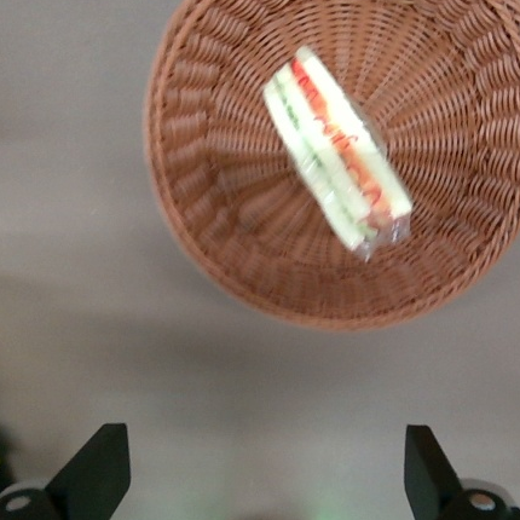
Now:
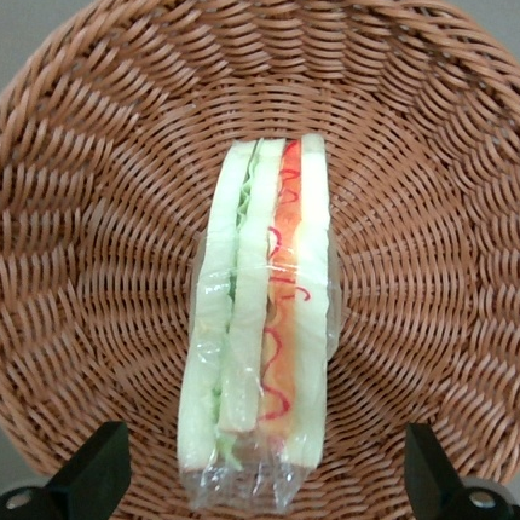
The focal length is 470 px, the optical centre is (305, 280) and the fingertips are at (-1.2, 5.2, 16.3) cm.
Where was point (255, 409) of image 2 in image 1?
[365, 204]
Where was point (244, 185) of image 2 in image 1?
[286, 106]
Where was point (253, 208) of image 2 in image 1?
[299, 115]
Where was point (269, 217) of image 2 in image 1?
[310, 113]
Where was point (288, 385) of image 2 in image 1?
[373, 184]
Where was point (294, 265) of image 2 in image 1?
[338, 128]
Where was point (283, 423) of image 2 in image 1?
[383, 201]
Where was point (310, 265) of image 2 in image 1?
[346, 121]
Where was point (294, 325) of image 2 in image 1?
[358, 156]
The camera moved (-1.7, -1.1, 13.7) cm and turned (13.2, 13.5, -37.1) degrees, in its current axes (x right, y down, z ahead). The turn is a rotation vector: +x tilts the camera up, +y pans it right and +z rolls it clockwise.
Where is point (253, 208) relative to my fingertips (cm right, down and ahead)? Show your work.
In image 1: (299, 115)
Lens distortion: too large to triangulate
Estimated depth ~ 18.3 cm
Right of the camera = (x - centre x) * depth / focal length = (253 - 305) * 18.3 / 470 = -2.0 cm
Down from the camera = (y - centre y) * depth / focal length = (208 - 280) * 18.3 / 470 = -2.8 cm
From the fingertips = (right, down, depth) - fingertips = (-2.0, -2.8, 18.3) - (-1.2, 5.2, 16.3) = (-0.8, -8.0, 2.0) cm
Between the fingers? no
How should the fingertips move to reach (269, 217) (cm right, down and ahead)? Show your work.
In image 1: (310, 113)
Lens distortion: small
With the camera's turn undone = (310, 113) rotated by (-13.2, -13.5, 37.1) degrees = (270, 221)
Disparity in y = 221 - 217 = 4 px, too small to triangulate
Estimated depth ~ 18.0 cm
Right of the camera = (x - centre x) * depth / focal length = (269 - 305) * 18.0 / 470 = -1.4 cm
Down from the camera = (y - centre y) * depth / focal length = (217 - 280) * 18.0 / 470 = -2.4 cm
From the fingertips = (right, down, depth) - fingertips = (-1.4, -2.4, 18.0) - (-1.2, 5.2, 16.3) = (-0.2, -7.6, 1.7) cm
Between the fingers? no
